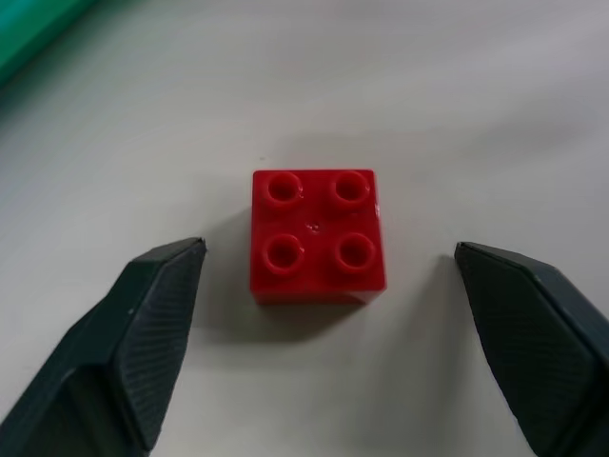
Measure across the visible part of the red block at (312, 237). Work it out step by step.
Physical size ≈ 3.1 cm
Opposite edges: (251, 237), (381, 237)
Size in pixels = 381 − 251 = 130 px
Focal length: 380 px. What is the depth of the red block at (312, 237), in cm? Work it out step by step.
Distance from the camera = focal length × physical size ÷ size in pixels = 380 × 3.1 ÷ 130 = 9.1 cm
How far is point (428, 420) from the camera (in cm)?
9.2
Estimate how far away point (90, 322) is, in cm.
6.1
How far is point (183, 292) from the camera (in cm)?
8.6
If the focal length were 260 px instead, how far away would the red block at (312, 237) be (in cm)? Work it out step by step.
Distance from the camera = focal length × physical size ÷ size in pixels = 260 × 3.1 ÷ 130 = 6.2 cm
